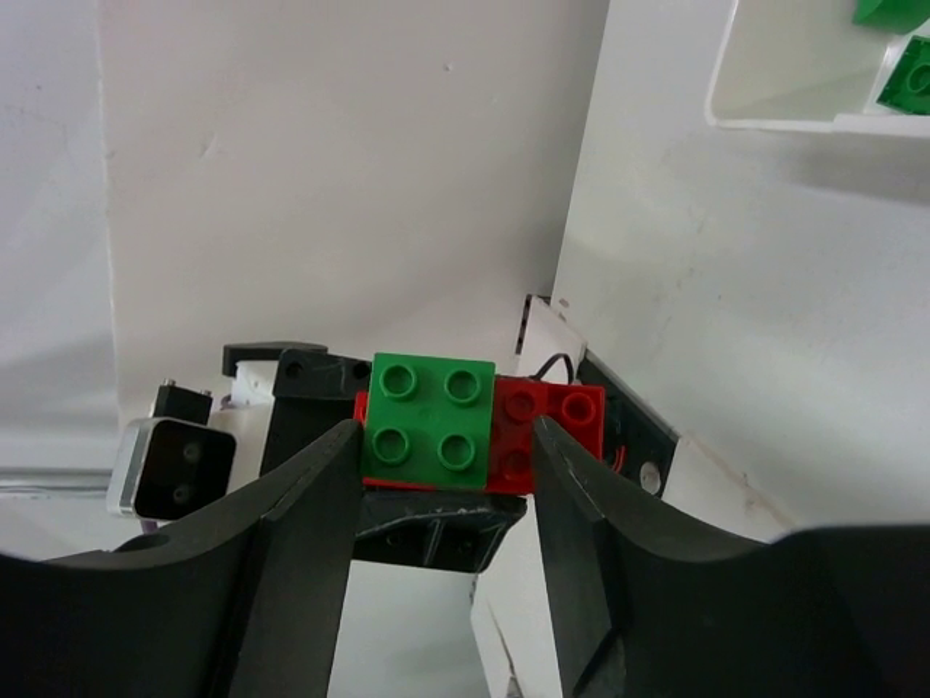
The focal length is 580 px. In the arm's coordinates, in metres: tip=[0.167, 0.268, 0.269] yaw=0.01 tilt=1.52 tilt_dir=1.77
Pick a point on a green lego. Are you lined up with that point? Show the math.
Green lego: pixel (430, 406)
Going straight down, the gripper lands at: (447, 427)
Error right in the picture ≈ 0.006 m, after correcting for the viewing angle (in raw pixels, the point is left of the landing spot)
Error up in the picture ≈ 0.003 m
Picture right, in the arm's axes = (cos(yaw), sin(yaw)) = (cos(0.01), sin(0.01)) = (1.000, 0.010)
Picture up, in the arm's axes = (-sin(yaw), cos(yaw)) = (-0.010, 1.000)
Move = error right × picture right + error up × picture up = 0.006 × (1.000, 0.010) + 0.003 × (-0.010, 1.000) = (0.006, 0.003) m
New position = tip + move = (0.167, 0.268) + (0.006, 0.003) = (0.173, 0.271) m
Length of the move = √(0.006² + 0.003²) = 0.007 m
Lined up (within 0.02 m)? 0.007 < 0.02, so yes
